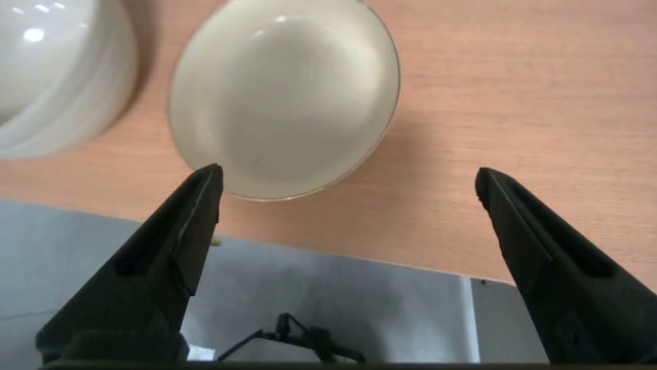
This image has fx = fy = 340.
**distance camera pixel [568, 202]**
Looks like 18.8 centimetres.

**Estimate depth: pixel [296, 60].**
Roughly 24.8 centimetres.

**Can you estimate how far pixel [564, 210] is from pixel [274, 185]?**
It comes to 16.8 centimetres.

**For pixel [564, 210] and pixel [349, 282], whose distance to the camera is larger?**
Pixel [349, 282].

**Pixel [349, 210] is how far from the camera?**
Somewhere near 20.5 centimetres.

